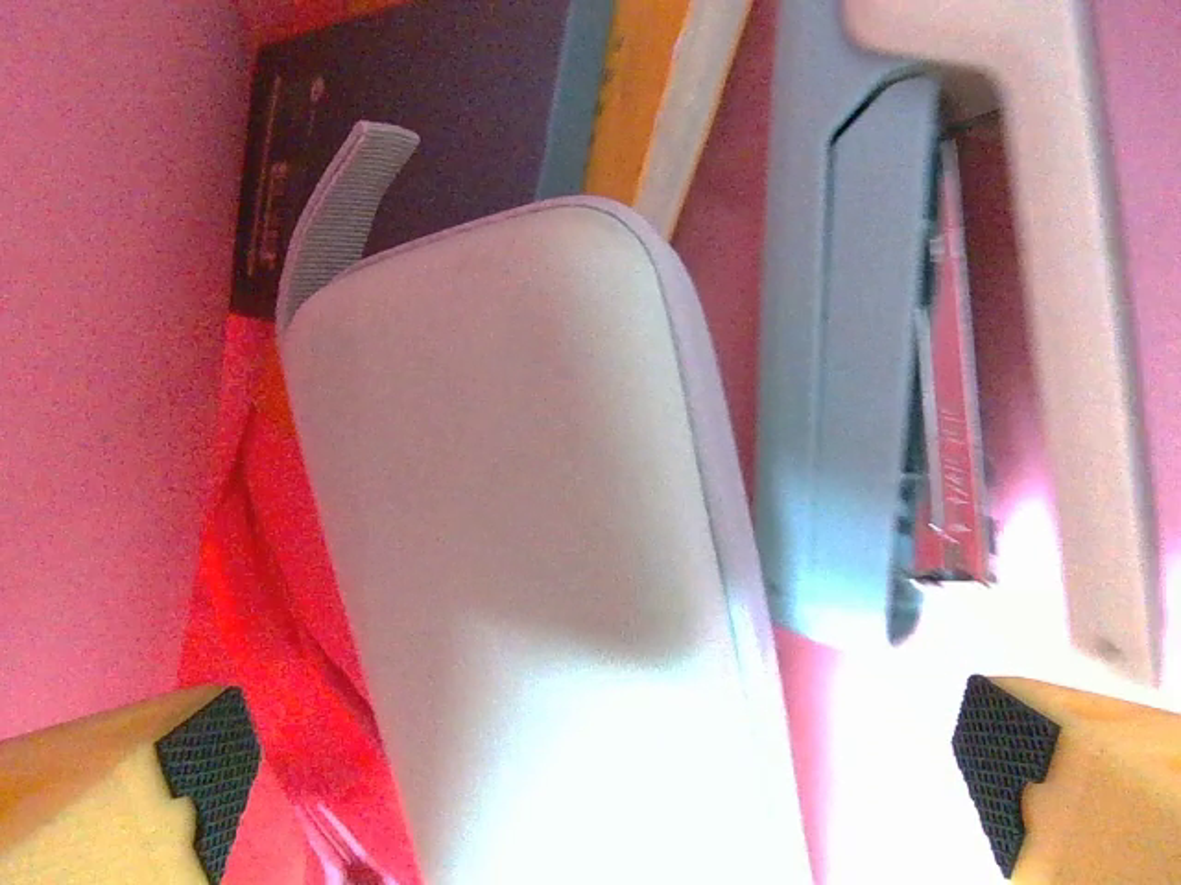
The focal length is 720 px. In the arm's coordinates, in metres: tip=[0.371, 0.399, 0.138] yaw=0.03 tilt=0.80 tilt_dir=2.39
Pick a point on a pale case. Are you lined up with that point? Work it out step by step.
Pale case: pixel (556, 552)
Going straight down, the gripper lands at: (735, 660)
Error right in the image ≈ -0.028 m
Error up in the image ≈ 0.019 m
Image right, in the arm's axes = (cos(yaw), sin(yaw)) = (cos(0.03), sin(0.03)) = (1.000, 0.030)
Image up, in the arm's axes = (-sin(yaw), cos(yaw)) = (-0.030, 1.000)
Move = error right * image right + error up * image up = -0.028 * (1.000, 0.030) + 0.019 * (-0.030, 1.000) = (-0.029, 0.018) m
New position = tip + move = (0.371, 0.399) + (-0.029, 0.018) = (0.342, 0.417) m
Distance to move = sqrt((-0.029)^2 + 0.018^2) = 0.034 m
Lined up (within 0.02 m)? 0.034 >= 0.02, so no
